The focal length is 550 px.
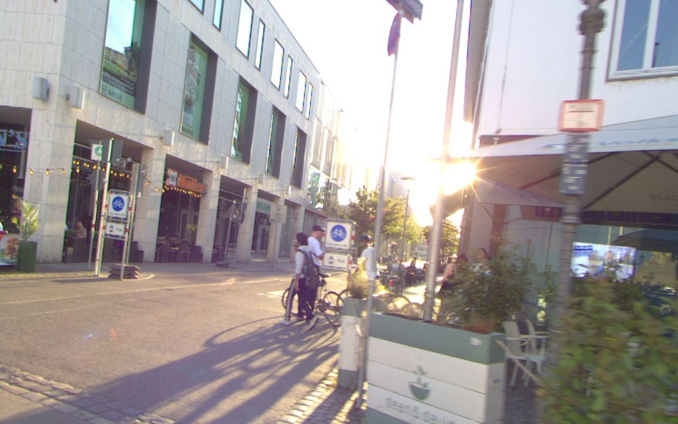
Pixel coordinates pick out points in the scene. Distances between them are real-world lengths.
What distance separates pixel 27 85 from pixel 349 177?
61471mm

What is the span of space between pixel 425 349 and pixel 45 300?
743cm

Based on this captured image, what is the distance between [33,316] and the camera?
24.7 feet

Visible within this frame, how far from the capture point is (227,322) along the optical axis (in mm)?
9405

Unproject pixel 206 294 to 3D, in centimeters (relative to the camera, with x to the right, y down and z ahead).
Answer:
(-328, 195, 1317)

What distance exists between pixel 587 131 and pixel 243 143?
90.0 ft

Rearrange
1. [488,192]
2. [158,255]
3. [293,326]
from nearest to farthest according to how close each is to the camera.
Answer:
1. [293,326]
2. [488,192]
3. [158,255]

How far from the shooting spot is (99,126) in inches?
670

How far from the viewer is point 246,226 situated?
3069 centimetres

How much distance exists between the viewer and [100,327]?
292 inches

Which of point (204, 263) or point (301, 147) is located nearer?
point (204, 263)

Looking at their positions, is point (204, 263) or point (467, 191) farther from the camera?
point (204, 263)

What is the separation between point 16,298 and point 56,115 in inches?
311

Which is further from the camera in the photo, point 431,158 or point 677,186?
point 677,186

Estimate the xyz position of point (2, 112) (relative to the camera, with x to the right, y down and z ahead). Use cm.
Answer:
(-1033, -294, 1621)

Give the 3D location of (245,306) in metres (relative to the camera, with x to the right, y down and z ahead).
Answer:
(-2.10, 2.02, 11.88)

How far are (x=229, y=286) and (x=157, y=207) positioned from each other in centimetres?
630

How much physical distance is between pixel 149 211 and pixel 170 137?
2.83 meters

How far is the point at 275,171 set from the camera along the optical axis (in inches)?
1388

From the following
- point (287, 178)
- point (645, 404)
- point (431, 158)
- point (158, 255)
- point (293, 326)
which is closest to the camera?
point (645, 404)

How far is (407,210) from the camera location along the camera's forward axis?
2174 cm

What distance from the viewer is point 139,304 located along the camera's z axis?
391 inches

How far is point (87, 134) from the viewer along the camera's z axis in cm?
1859
